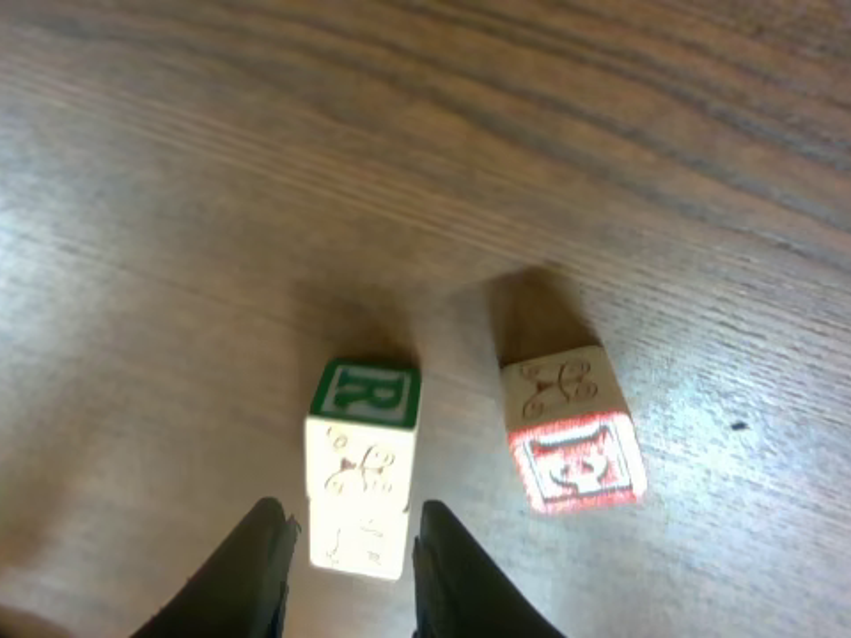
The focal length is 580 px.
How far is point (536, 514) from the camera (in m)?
0.196
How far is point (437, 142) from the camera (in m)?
0.143
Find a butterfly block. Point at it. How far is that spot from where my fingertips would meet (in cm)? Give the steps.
Where the fingertips would meet: pixel (346, 528), depth ~ 9.5 cm
Butterfly block: pixel (571, 436), depth ~ 14.3 cm
Ahead = object depth - fingertip depth = 14.3 - 9.5 = 4.8 cm
Right of the fingertips ~ 5.6 cm
Down from the fingertips ~ -0.5 cm
Distance = sqrt(ahead**2 + right**2 + down**2) = sqrt(4.8**2 + 5.6**2 + (-0.5)**2) = 7.4 cm
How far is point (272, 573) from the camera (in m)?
0.082
